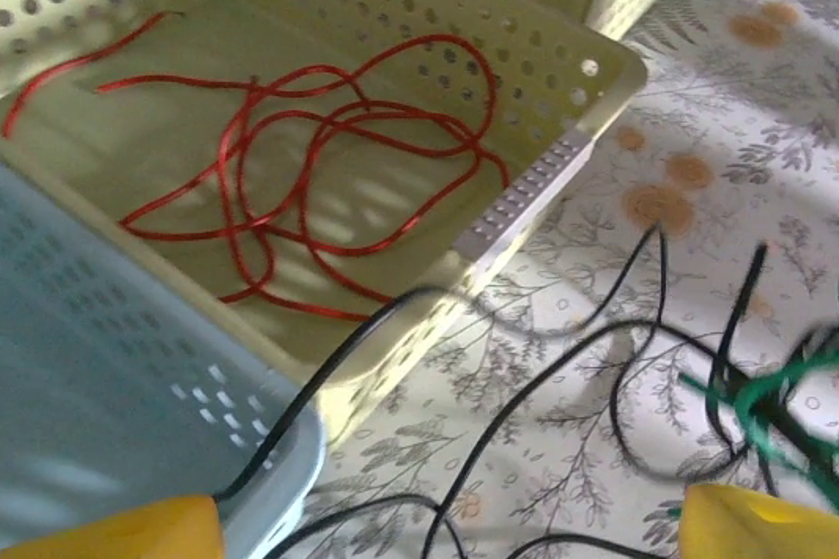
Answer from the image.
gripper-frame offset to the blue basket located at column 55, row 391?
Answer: left by 150 mm, down by 64 mm and forward by 126 mm
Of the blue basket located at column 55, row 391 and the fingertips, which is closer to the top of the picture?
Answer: the blue basket located at column 55, row 391
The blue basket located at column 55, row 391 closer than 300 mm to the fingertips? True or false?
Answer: true
